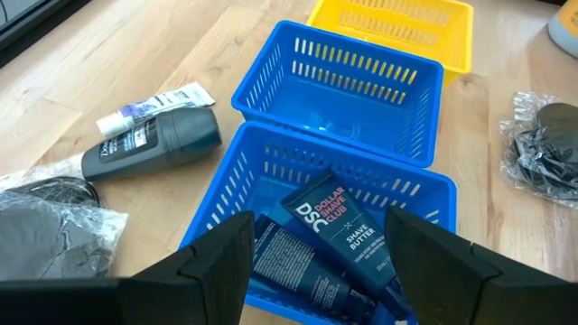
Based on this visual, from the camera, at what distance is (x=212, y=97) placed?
0.293m

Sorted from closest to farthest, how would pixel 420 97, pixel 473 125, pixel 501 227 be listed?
pixel 501 227 < pixel 420 97 < pixel 473 125

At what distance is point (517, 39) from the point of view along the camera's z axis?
374mm

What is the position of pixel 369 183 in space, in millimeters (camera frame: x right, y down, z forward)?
(58, 14, 217)

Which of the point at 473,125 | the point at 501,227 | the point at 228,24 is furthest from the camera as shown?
the point at 228,24

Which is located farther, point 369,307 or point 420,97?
point 420,97

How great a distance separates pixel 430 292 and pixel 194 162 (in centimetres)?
21.8

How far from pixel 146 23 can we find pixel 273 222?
29.3 centimetres

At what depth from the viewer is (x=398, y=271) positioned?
0.312 ft

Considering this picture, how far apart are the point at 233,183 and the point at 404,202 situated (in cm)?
12.8

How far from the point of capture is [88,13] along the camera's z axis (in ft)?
1.143

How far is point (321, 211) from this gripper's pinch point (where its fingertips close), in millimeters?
88

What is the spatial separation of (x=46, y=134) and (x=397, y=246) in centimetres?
30.8

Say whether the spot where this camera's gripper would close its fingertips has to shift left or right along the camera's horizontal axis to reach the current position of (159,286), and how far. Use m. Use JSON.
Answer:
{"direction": "left", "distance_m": 0.030}

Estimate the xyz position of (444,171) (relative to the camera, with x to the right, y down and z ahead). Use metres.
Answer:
(0.140, 0.006, 0.265)

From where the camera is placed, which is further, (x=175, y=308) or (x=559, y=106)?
(x=559, y=106)

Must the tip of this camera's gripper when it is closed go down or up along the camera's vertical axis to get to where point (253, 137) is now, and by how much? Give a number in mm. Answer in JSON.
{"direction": "up", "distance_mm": 39}

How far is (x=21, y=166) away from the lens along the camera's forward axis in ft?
0.796

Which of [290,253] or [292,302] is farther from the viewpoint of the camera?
[290,253]

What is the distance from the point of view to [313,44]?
27.5 centimetres

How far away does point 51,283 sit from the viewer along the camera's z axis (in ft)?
0.118

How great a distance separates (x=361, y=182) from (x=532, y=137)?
195mm

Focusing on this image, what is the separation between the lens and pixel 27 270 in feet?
0.597

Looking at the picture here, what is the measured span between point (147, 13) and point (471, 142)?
0.395 metres

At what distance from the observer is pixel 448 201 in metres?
0.187

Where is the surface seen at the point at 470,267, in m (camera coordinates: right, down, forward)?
(0.039, 0.022, 0.062)

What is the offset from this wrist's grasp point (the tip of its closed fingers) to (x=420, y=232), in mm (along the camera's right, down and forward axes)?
(26, 0, -28)
